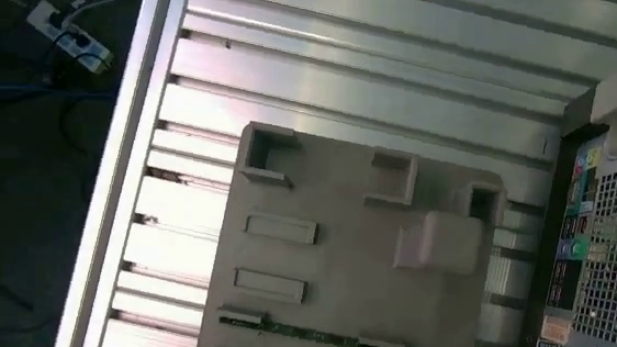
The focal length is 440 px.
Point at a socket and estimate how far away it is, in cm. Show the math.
Location: (40, 17)
Endpoints: (34, 9), (106, 66)
Apparent span = sqrt((106 - 34)^2 + (66 - 9)^2) = 92 px
Real span: about 23.8 cm
Depth = focal length * real span / apparent span = 440 * 23.8 / 92 = 113.8 cm
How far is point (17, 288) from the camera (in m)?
1.129
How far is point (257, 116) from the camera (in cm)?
35.9
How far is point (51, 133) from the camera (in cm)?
114.8
